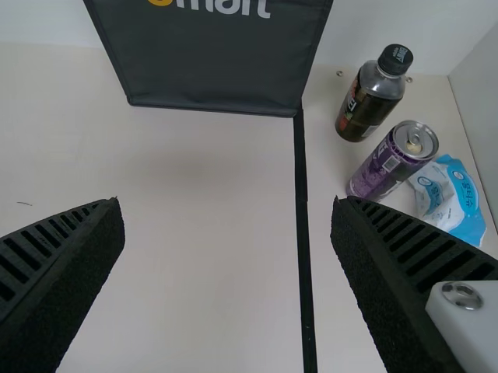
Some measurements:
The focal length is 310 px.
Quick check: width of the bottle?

About 6.9 cm.

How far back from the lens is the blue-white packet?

About 42.7 cm.

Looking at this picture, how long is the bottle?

About 16.4 cm.

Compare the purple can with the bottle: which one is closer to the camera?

The purple can.

